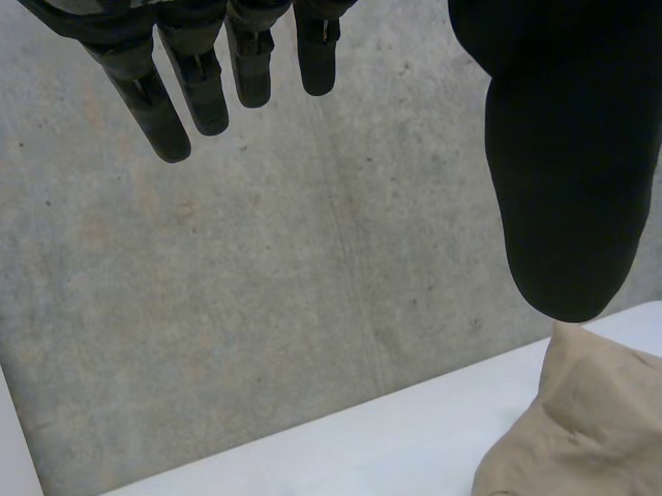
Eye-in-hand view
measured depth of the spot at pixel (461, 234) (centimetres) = 76.5
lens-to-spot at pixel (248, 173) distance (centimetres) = 67.6
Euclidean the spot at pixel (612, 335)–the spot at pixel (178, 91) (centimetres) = 87.8
